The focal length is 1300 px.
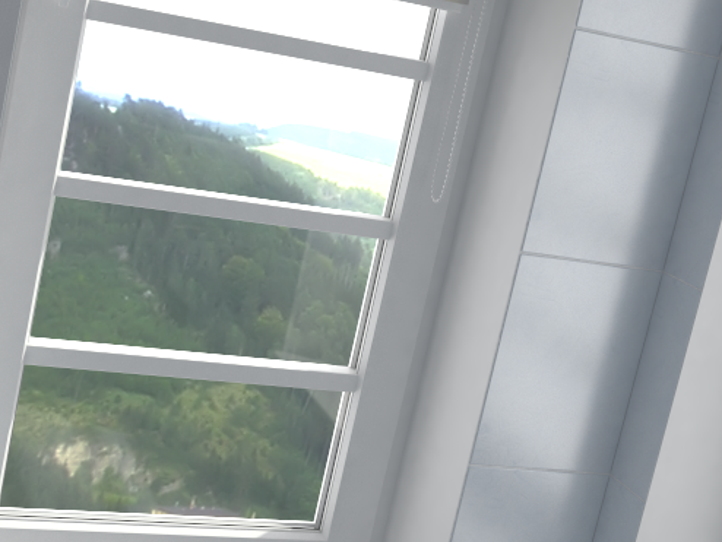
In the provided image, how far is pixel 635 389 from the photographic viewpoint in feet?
6.68

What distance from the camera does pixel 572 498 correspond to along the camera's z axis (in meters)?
2.06

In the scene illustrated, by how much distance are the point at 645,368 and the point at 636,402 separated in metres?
0.05

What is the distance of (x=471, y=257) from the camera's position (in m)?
2.03

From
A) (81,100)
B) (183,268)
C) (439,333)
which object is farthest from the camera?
(439,333)

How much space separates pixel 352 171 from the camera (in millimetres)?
1990

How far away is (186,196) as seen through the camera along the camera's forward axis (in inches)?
74.8

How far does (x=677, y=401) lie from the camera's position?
1.95 metres

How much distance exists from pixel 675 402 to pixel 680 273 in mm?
190

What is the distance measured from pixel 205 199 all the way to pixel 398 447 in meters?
0.56

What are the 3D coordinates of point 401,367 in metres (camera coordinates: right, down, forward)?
(0.06, 0.15, 2.10)

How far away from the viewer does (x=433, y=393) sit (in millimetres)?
2097

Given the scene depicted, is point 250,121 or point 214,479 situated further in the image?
point 214,479

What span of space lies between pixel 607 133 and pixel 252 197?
1.75 ft

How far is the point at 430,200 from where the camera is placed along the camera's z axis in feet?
6.68

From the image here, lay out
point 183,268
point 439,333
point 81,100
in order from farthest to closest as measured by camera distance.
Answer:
point 439,333 > point 183,268 > point 81,100

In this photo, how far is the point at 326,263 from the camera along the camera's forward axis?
2.02 meters

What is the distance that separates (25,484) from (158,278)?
14.4 inches

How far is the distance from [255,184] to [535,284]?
0.44m

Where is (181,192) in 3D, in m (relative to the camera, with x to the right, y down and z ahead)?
(-0.26, -0.12, 1.90)

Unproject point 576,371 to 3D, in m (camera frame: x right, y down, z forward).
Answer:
(0.33, 0.15, 1.99)

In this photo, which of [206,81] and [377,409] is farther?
[377,409]
